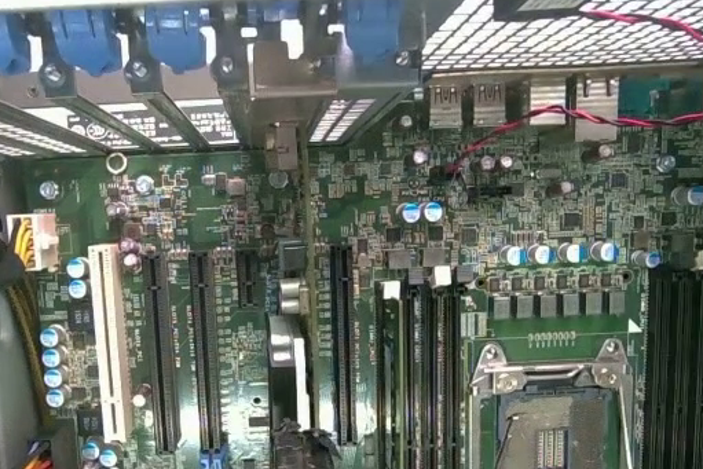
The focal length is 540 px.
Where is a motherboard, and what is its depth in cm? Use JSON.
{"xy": [423, 307], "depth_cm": 23.8}
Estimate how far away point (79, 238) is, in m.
0.237
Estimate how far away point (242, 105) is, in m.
0.149
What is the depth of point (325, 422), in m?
0.245
